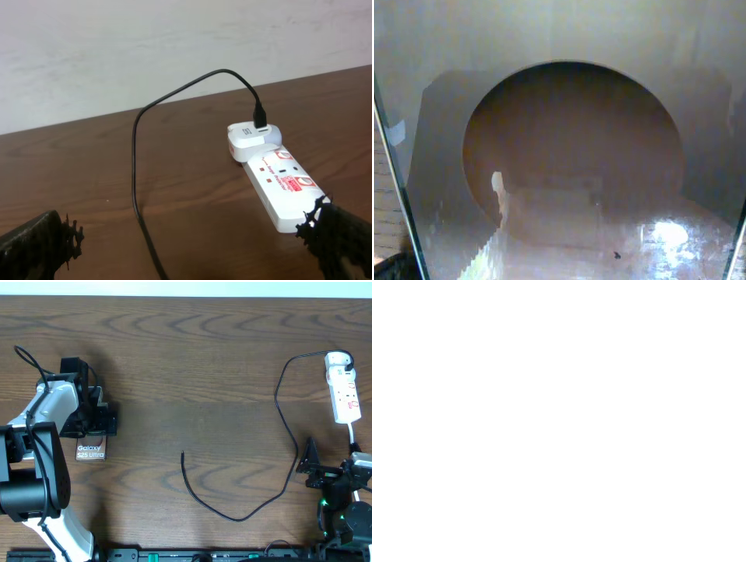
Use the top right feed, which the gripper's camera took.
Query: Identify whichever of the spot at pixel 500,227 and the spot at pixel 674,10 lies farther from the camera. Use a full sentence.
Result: Measured from the camera, the farther of the spot at pixel 500,227 and the spot at pixel 674,10 is the spot at pixel 500,227.
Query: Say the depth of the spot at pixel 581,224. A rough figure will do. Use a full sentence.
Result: The distance from the camera to the spot at pixel 581,224 is 83 millimetres.
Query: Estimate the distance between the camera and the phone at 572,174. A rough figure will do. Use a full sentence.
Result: From the viewpoint of this photo, the phone at 572,174 is 78 millimetres away.
